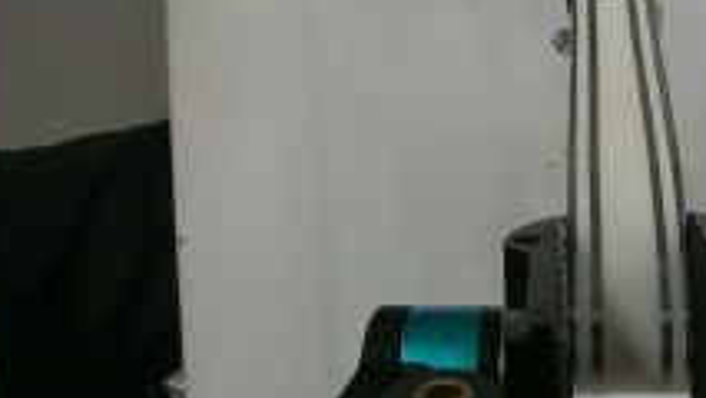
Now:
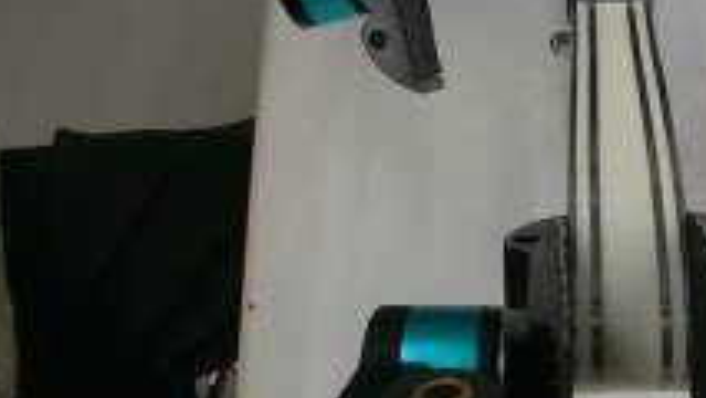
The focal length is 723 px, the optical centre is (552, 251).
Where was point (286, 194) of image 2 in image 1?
[208, 138]
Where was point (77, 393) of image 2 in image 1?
[49, 390]
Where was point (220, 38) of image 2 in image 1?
[157, 79]
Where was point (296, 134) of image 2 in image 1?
[210, 84]
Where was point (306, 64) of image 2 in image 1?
[211, 22]
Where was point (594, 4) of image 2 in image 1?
moved
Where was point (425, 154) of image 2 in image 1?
[334, 79]
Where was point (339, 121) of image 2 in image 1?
[249, 65]
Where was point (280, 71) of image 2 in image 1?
[186, 32]
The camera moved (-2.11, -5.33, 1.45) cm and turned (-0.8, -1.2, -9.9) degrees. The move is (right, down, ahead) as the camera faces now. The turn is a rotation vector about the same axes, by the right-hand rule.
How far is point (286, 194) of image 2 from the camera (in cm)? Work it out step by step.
Same point in image 1: (208, 138)
Lens distortion: small
Corrected for the turn = (208, 138) rotated by (0.8, 1.2, 9.9) degrees = (251, 73)
Parallax in y = 73 - 194 = -121 px
Pixels from centre = 73 - 251 = -178 px
Depth = (focal length × move down - pixels from centre × move ahead) / parallax = (723 × (-5.33) - (-178) × 1.45) / (-121) = (-3853.59 - (-258.1)) / (-121) = -3595.49 / (-121) = 29.7 cm
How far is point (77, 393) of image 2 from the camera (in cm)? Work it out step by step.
Same point in image 1: (49, 390)
Lens distortion: small
Corrected for the turn = (49, 390) rotated by (0.8, 1.2, 9.9) degrees = (57, 292)
Parallax in y = 292 - 393 = -101 px
Pixels from centre = 292 - 251 = 41 px
Depth = (focal length × move down - pixels from centre × move ahead) / parallax = (723 × (-5.33) - 41 × 1.45) / (-101) = (-3853.59 - 59.45) / (-101) = -3913.04 / (-101) = 38.7 cm
